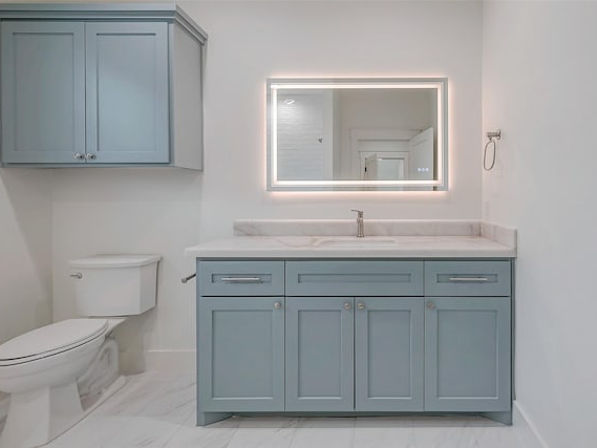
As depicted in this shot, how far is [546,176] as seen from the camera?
5.82ft

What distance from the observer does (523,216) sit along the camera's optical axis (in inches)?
79.5

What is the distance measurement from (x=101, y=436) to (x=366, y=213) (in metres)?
1.86

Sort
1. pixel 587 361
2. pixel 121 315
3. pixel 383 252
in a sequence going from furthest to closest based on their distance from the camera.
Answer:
1. pixel 121 315
2. pixel 383 252
3. pixel 587 361

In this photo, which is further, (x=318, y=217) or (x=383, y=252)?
(x=318, y=217)

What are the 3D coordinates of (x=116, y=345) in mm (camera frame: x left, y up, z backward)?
(1116, -749, -2728)

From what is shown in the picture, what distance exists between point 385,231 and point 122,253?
1.67 m

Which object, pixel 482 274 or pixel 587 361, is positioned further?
pixel 482 274

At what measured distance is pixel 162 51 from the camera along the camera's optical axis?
2.40 m

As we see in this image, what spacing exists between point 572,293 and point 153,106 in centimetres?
216

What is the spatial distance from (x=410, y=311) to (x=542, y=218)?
711mm

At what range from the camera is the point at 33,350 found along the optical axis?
78.0 inches

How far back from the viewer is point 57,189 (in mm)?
2829

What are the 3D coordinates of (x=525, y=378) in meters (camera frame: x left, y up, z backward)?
(-1.03, -0.70, -1.98)

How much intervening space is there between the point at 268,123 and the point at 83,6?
3.83 ft

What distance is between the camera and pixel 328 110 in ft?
9.04

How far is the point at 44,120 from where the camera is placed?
8.02 ft

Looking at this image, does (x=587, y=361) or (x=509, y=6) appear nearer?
(x=587, y=361)

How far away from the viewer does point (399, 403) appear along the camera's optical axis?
6.91 ft

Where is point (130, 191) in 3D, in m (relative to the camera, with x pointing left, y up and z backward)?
(1.06, 0.21, -2.81)

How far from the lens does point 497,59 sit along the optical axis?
2.39 metres

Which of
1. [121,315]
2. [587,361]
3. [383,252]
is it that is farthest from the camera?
[121,315]

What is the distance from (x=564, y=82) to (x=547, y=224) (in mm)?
545
